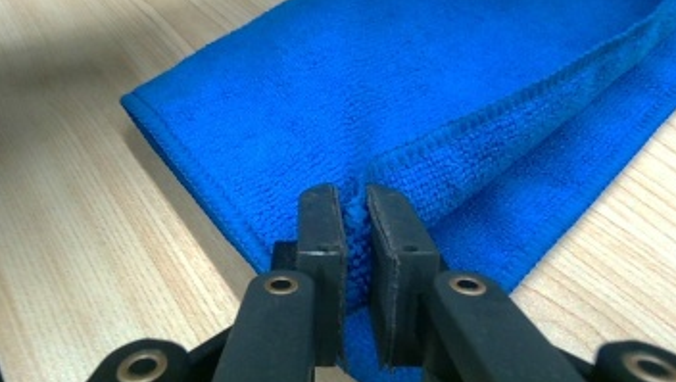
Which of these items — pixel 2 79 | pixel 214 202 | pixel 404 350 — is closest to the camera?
pixel 404 350

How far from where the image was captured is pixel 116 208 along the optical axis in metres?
0.149

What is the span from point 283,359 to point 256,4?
20.0cm

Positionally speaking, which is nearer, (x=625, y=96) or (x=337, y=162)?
(x=337, y=162)

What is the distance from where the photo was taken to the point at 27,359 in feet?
0.400

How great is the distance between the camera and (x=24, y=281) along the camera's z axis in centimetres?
13.5

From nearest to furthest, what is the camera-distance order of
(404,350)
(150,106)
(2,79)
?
(404,350)
(150,106)
(2,79)

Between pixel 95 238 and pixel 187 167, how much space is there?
1.97 inches

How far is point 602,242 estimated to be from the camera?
13.9 cm

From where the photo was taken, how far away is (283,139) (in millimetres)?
136

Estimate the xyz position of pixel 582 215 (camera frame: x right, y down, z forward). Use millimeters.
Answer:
(81, 8, 144)

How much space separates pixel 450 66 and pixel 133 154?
0.439ft

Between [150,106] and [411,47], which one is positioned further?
[411,47]

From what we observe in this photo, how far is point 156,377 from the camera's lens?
52mm

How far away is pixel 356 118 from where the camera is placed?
14.8cm

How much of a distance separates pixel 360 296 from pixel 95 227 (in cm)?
10.9

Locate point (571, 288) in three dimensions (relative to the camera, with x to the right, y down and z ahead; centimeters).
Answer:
(7.1, 3.0, 13.1)

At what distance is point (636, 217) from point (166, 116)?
0.162m

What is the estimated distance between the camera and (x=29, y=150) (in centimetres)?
16.5

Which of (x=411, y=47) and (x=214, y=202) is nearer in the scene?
(x=214, y=202)

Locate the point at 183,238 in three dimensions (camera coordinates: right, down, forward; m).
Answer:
(-0.054, 0.017, 0.142)

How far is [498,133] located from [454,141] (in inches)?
0.57

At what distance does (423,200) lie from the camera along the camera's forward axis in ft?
0.358
